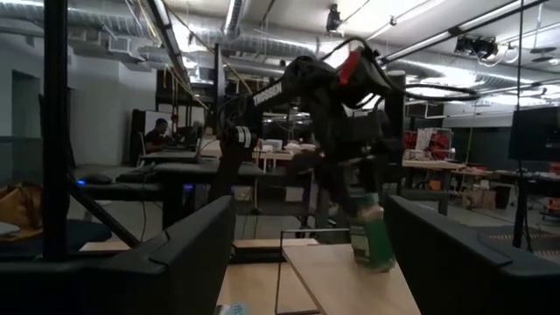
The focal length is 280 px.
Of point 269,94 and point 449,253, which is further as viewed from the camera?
point 269,94

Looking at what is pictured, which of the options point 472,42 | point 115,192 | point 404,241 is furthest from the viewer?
point 472,42

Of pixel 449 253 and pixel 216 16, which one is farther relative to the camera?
pixel 216 16

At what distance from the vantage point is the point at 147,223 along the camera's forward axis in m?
1.309

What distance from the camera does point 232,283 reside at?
27.16 inches

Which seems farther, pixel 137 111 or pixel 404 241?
pixel 137 111

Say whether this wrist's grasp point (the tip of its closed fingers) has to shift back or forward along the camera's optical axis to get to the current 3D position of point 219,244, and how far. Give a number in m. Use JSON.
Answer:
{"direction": "back", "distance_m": 0.022}

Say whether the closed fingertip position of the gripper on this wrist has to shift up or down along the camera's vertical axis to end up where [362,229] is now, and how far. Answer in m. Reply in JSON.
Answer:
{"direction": "down", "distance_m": 0.099}

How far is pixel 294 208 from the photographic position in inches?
119.09

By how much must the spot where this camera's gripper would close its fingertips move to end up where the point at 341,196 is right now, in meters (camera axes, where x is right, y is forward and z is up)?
(0.074, 0.300, -0.035)

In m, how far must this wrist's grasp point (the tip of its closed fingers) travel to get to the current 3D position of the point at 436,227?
0.045

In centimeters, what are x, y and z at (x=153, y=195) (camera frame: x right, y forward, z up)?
(-52.2, 115.0, -14.8)

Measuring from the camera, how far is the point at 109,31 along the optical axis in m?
4.146

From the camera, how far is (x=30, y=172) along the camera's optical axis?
71.94 inches

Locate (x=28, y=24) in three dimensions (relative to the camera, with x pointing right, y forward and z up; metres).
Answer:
(-3.702, 4.125, 1.967)

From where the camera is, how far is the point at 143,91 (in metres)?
5.216

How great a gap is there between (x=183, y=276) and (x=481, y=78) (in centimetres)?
650.4

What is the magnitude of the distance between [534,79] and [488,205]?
7.823 feet

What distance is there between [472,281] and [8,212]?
6.672ft

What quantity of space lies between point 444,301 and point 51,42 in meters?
0.850

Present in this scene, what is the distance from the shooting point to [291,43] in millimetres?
4339

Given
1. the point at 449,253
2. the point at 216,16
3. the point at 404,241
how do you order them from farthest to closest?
the point at 216,16
the point at 404,241
the point at 449,253

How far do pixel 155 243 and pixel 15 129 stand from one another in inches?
257.92

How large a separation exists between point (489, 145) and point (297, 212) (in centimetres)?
433.2

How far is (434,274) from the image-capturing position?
0.077 meters

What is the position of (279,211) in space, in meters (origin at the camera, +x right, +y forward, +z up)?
(-0.029, 2.877, -0.526)

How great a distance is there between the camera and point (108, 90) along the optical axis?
16.699 feet
